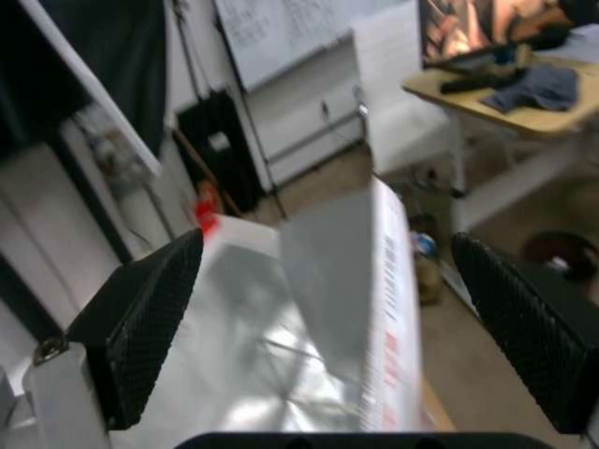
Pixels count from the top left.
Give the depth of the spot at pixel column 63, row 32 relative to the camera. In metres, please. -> 0.85 m
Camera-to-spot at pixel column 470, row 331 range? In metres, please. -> 1.33 m
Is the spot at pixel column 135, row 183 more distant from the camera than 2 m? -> no
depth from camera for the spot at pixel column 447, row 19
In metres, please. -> 0.94 m
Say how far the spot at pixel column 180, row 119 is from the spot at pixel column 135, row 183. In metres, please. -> 0.93 m
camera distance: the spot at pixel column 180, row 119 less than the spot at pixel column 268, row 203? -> yes
